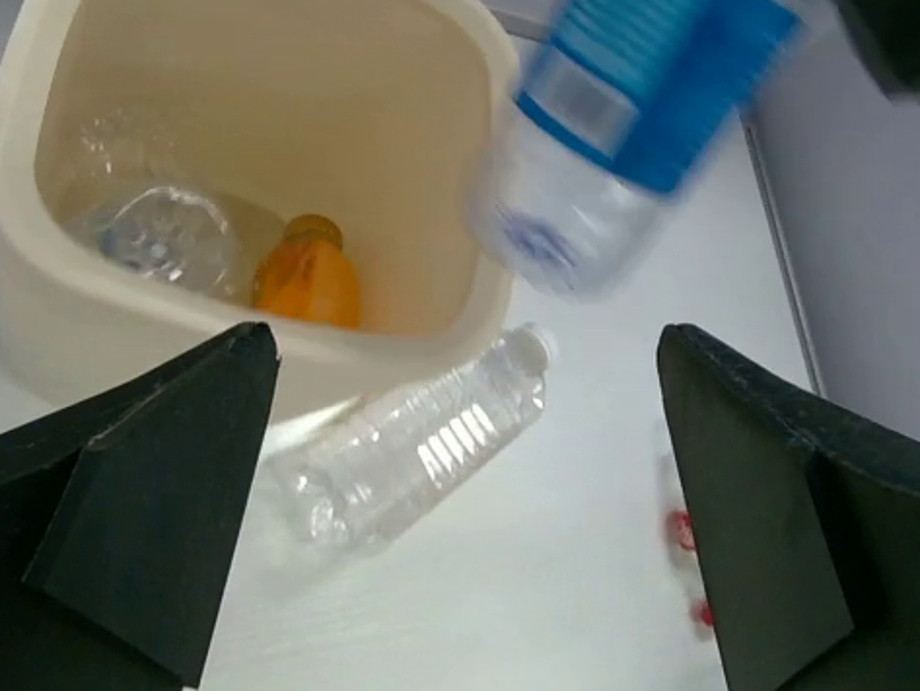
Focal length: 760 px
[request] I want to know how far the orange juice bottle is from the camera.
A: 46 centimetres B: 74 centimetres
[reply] A
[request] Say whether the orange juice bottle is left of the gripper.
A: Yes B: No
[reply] A
